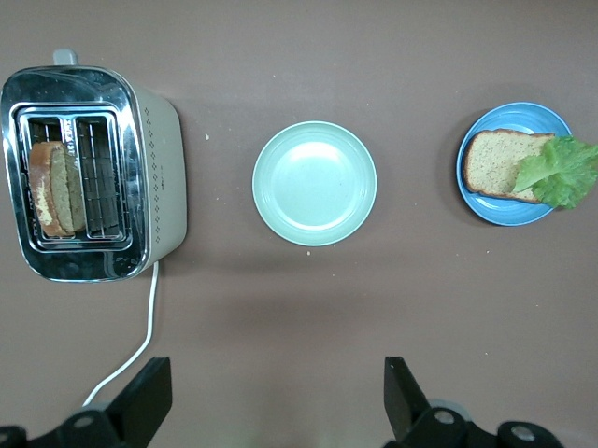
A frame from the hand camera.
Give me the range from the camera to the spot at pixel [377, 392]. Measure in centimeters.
66.6 cm from the camera.
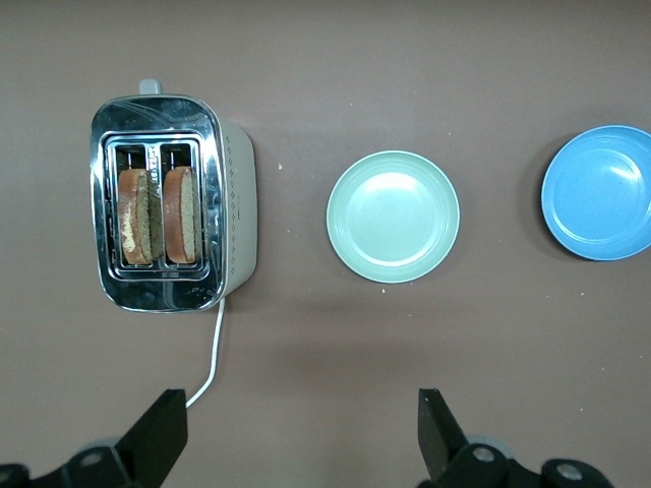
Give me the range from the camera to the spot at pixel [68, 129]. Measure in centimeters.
61.8 cm from the camera.
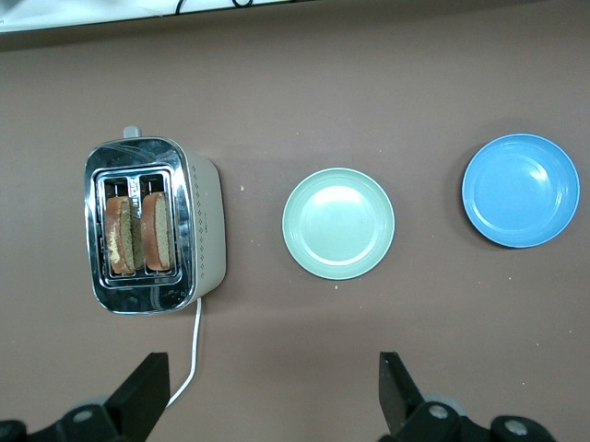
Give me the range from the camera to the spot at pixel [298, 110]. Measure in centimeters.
66.0 cm from the camera.
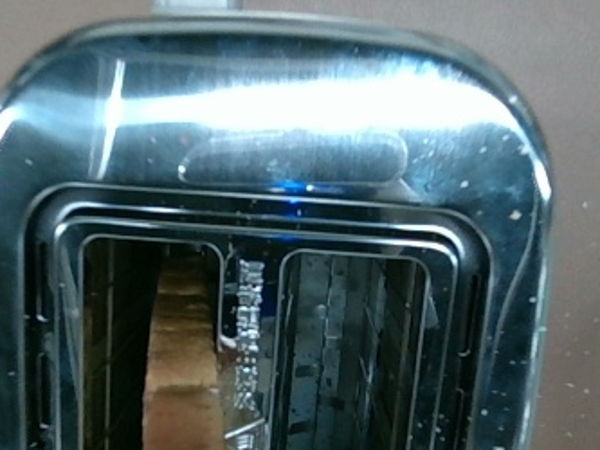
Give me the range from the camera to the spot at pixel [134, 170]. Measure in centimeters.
16.9 cm from the camera.
